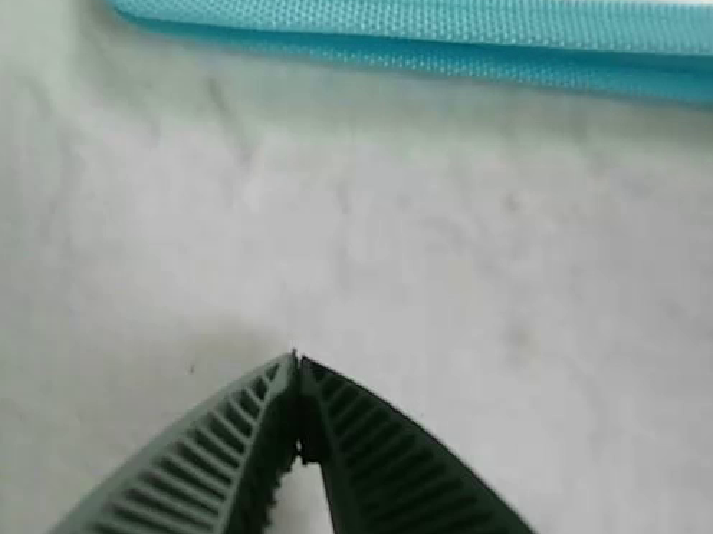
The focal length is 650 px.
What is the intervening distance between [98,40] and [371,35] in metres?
0.078

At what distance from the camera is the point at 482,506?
3.65 inches

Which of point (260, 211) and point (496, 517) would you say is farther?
point (260, 211)

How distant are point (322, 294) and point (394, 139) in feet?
0.141

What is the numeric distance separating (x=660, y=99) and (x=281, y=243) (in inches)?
3.85

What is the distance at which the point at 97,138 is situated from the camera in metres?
0.172

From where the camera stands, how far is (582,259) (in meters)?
0.154

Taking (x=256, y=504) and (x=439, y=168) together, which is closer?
(x=256, y=504)

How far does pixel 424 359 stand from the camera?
15.6 cm

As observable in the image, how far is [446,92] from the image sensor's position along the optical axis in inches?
6.42

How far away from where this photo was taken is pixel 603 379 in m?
0.151

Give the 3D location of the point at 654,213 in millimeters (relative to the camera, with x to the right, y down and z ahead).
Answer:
(69, -13, 154)

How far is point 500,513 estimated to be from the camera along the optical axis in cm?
9.1

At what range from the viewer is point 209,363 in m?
0.162

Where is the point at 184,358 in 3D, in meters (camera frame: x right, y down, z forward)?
(-0.043, 0.023, 0.163)

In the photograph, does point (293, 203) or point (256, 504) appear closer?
point (256, 504)

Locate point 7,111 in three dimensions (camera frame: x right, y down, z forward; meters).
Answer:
(-0.096, -0.043, 0.176)

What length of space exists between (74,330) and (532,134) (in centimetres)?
12.5

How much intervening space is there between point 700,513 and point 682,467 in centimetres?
1.0

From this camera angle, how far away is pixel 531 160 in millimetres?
159

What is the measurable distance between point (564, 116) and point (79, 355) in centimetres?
13.5
